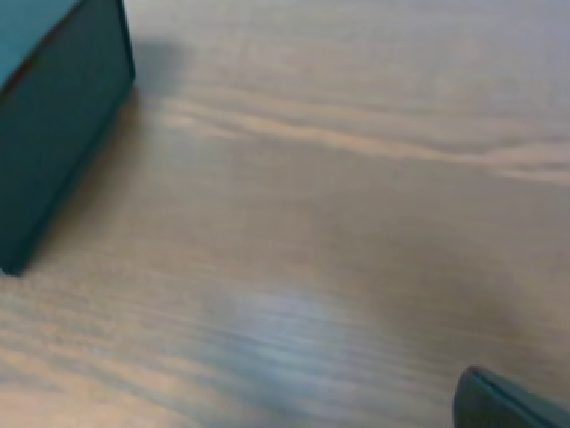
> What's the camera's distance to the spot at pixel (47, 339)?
Approx. 22.0 cm.
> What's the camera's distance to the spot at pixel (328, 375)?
Approx. 22.4 cm.
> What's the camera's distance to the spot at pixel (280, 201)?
Approx. 28.7 cm.
